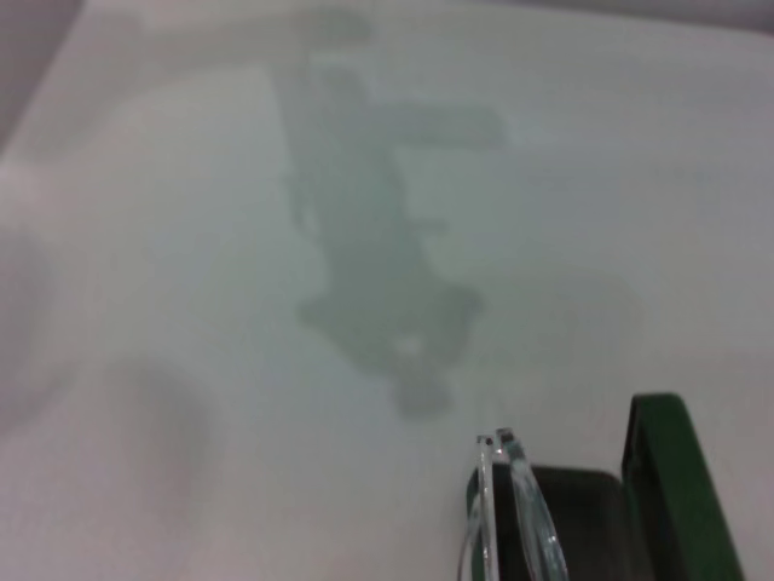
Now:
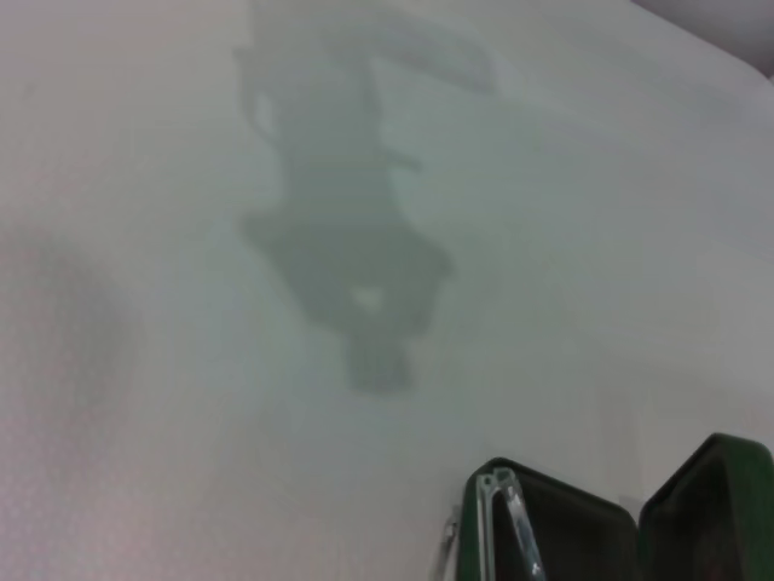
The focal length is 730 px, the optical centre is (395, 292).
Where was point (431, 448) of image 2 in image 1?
[474, 460]
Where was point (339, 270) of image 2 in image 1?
[380, 328]
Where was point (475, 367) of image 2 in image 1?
[510, 385]
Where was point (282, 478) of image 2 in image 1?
[349, 502]
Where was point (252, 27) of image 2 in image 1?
[289, 149]
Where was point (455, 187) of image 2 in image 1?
[477, 234]
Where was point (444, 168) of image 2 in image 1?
[466, 221]
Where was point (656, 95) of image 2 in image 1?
[677, 95]
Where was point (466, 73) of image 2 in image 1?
[480, 131]
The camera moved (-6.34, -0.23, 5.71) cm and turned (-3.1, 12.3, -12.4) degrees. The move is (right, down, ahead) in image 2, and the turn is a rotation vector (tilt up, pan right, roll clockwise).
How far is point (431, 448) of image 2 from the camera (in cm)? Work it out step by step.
In image 1: (474, 460)
Lens distortion: small
With the camera's turn undone = (474, 460) rotated by (3.1, -12.3, 12.4) degrees = (284, 416)
Parallax in x = 284 - 431 = -147 px
Pixels from centre = 284 - 395 = -111 px
Depth = (focal length × move right - pixels from centre × move ahead) / parallax = (730 × (-6.34) - (-111) × 5.71) / (-147) = (-4628.2 - (-633.81)) / (-147) = -3994.39 / (-147) = 27.2 cm
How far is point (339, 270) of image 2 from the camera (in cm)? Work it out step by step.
In image 1: (380, 328)
Lens distortion: small
With the camera's turn undone = (380, 328) rotated by (3.1, -12.3, 12.4) degrees = (218, 268)
Parallax in x = 218 - 339 = -121 px
Pixels from centre = 218 - 395 = -177 px
Depth = (focal length × move right - pixels from centre × move ahead) / parallax = (730 × (-6.34) - (-177) × 5.71) / (-121) = (-4628.2 - (-1010.67)) / (-121) = -3617.53 / (-121) = 29.9 cm
